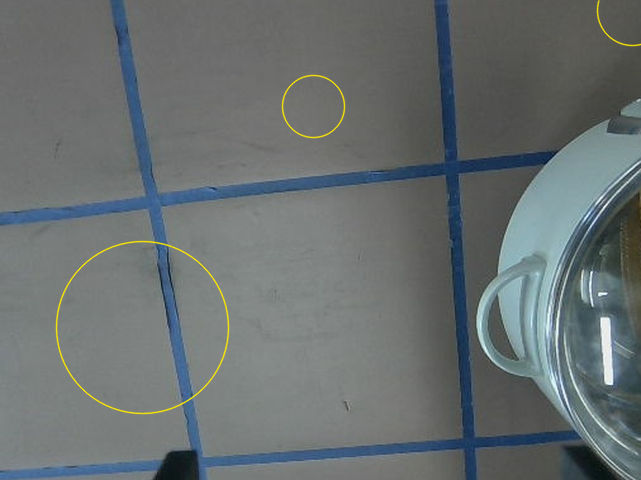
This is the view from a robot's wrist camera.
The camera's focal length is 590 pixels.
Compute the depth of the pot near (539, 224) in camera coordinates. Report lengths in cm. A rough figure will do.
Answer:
37
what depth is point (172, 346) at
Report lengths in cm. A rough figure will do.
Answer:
50
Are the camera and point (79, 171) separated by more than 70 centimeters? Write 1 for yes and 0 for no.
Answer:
0
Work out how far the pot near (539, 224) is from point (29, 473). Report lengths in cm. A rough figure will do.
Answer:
50
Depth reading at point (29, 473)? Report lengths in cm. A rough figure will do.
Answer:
54
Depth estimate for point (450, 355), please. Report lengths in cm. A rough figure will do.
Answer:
49
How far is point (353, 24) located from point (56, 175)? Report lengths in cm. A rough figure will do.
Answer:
27
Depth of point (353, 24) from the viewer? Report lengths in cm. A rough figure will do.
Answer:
44
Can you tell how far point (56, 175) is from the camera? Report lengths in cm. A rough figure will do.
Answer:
48
